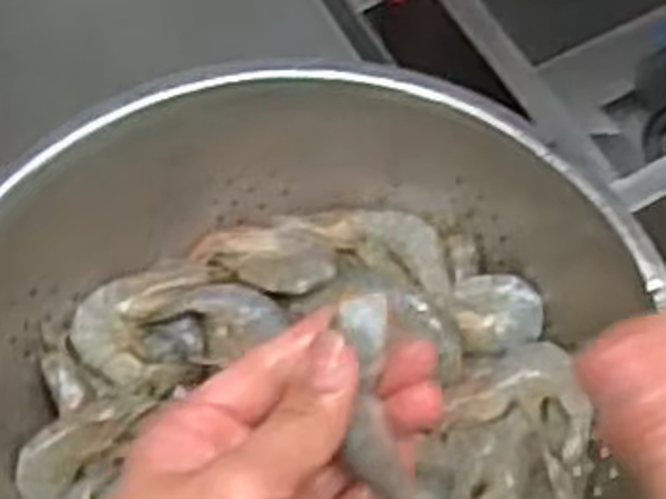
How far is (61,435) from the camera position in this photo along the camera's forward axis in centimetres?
58.0

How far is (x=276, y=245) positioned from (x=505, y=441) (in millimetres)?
148

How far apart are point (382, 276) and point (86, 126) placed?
15.6 centimetres

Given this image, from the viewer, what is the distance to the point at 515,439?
0.58m

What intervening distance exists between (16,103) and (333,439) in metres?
0.46

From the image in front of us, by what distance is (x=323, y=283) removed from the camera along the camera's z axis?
1.986ft

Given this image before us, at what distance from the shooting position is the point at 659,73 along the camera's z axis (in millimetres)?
1317

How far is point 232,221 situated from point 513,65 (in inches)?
14.98

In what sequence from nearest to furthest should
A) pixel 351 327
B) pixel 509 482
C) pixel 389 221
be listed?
pixel 351 327
pixel 509 482
pixel 389 221

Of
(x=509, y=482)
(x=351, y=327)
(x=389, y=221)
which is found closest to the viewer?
(x=351, y=327)

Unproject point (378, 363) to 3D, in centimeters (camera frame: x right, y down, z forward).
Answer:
(1.5, 3.7, 41.3)

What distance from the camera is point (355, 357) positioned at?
0.41 metres

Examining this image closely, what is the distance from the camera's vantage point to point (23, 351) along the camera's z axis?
59.9 cm

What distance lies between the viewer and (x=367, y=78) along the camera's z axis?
59.8 cm

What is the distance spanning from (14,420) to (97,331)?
2.18 inches

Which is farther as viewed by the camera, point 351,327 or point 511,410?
point 511,410

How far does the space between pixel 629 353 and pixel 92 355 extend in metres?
0.29

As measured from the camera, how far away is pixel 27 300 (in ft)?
1.97

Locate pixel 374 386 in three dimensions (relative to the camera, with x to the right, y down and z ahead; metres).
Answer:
(0.014, 0.045, 0.414)

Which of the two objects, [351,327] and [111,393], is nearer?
[351,327]

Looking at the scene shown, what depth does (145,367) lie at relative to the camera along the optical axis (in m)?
0.60

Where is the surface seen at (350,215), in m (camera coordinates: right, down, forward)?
(0.009, -0.017, 0.629)
